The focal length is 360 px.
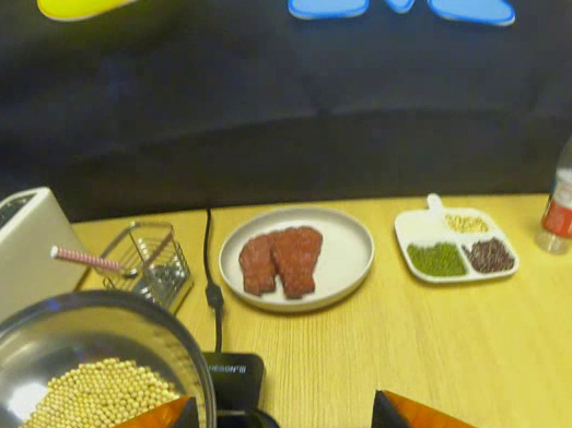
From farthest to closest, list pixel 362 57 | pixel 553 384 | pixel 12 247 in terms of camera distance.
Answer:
pixel 362 57 > pixel 12 247 > pixel 553 384

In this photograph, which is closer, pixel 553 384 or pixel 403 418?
pixel 403 418

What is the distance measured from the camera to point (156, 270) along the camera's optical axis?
44.4 centimetres

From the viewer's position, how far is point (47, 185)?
2.109 ft

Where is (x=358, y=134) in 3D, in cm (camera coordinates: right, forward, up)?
(11.3, 55.2, 14.5)

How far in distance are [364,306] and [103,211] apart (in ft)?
1.832

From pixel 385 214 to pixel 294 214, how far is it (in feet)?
0.485

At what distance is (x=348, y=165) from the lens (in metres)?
0.583

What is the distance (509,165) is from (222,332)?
55.7cm

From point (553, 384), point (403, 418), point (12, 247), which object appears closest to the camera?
point (403, 418)

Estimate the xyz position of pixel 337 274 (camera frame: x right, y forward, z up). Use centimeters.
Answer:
(6.5, 44.3, -8.4)

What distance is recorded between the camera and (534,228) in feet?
1.597

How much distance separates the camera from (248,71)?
0.504 metres

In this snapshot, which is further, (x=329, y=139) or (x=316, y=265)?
(x=329, y=139)

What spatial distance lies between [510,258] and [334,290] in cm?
24.9

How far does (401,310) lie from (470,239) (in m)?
0.178

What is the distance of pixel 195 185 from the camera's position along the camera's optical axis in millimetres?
627

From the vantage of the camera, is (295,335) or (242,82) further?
(242,82)

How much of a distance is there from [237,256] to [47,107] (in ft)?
1.604

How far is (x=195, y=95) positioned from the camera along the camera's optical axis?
1.735ft

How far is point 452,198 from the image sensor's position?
594mm

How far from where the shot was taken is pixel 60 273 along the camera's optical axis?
1.481 feet

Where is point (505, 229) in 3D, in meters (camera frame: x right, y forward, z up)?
(0.345, 0.495, -0.010)
